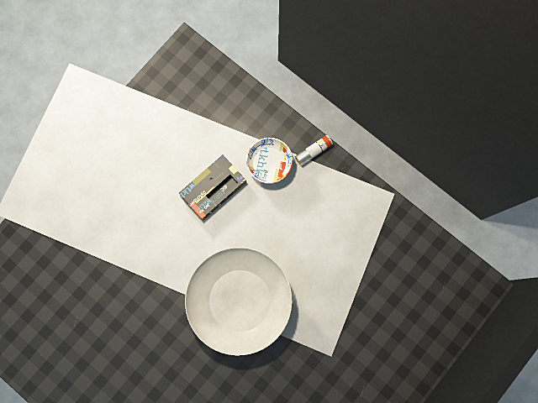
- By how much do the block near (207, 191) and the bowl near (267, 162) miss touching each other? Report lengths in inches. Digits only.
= 0.5
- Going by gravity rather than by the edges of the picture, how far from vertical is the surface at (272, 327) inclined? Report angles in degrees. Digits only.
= 42
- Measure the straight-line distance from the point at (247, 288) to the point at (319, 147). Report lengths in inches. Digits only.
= 11.1
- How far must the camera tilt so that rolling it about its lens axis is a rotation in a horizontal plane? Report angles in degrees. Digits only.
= 10
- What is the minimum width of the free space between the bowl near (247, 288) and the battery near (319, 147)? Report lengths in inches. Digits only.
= 7.0
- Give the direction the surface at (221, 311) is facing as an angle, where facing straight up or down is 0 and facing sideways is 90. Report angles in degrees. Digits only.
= 0
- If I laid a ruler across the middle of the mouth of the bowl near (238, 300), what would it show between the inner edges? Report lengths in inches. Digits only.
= 7.0
